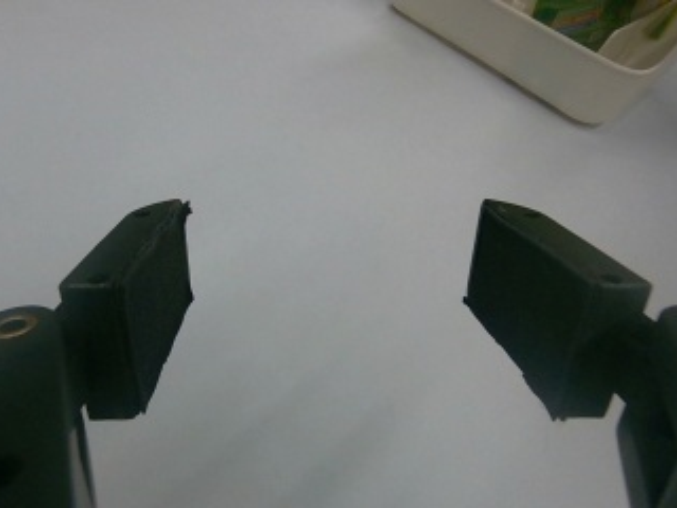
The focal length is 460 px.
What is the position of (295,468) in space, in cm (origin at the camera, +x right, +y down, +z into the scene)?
(-1.6, 8.0, 17.0)

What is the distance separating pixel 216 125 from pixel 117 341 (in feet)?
0.743

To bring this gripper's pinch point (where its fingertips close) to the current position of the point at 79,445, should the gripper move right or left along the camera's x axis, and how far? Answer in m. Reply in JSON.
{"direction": "left", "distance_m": 0.028}

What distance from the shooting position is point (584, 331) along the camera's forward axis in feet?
0.264

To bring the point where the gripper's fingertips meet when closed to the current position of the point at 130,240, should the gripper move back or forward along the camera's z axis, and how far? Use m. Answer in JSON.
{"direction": "back", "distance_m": 0.023}

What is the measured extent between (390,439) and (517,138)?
241 millimetres

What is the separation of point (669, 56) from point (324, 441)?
34.6 cm

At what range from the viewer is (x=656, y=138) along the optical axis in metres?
0.374

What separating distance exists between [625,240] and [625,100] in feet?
0.375

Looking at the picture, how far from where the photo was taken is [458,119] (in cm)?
33.5

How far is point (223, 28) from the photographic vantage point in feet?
1.132

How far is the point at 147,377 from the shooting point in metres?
0.081

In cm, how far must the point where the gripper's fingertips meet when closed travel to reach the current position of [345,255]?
13.0

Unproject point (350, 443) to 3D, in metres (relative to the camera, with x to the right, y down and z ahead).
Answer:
(0.004, 0.074, 0.181)

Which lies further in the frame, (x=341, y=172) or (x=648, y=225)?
(x=648, y=225)

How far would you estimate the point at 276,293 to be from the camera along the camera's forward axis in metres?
0.214

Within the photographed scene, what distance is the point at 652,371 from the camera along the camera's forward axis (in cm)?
7.3

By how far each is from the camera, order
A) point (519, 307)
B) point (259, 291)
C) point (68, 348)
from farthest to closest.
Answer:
point (259, 291)
point (519, 307)
point (68, 348)

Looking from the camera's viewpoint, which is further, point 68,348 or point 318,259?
point 318,259

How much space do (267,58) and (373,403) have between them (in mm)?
257

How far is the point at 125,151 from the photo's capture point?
247 millimetres

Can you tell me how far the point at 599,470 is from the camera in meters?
0.199

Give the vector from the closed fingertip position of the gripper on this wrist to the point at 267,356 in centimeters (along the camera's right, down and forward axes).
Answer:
(-2.6, 4.8, 8.7)

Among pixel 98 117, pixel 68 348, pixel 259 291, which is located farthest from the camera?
pixel 98 117

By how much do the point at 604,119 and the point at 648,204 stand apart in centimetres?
7.5

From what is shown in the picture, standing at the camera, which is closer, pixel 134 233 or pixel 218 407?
pixel 134 233

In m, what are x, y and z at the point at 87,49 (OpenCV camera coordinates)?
(-0.169, -0.138, 0.295)
